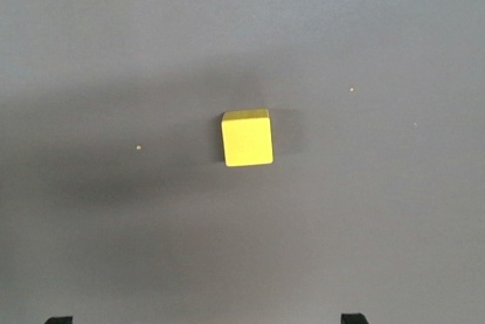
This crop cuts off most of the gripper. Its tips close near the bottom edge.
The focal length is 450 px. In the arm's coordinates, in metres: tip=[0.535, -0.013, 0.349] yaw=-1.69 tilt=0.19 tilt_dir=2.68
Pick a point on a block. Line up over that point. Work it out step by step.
Block: at (247, 137)
Going straight down, the gripper lands at: (242, 129)
Gap right in the image ≈ 0.004 m
Gap up in the image ≈ -0.009 m
Image right, in the arm's axes = (cos(yaw), sin(yaw)) = (cos(-1.69), sin(-1.69)) = (-0.119, -0.993)
Image up, in the arm's axes = (-sin(yaw), cos(yaw)) = (0.993, -0.119)
Move = gap right × image right + gap up × image up = 0.004 × (-0.119, -0.993) + (-0.009) × (0.993, -0.119) = (-0.009, -0.003) m
New position = tip + move = (0.535, -0.013) + (-0.009, -0.003) = (0.526, -0.016) m
Distance to move = √((-0.009)² + (-0.003)²) = 0.009 m
Lined up to begin with (within 0.02 m)? 0.009 < 0.02, so yes
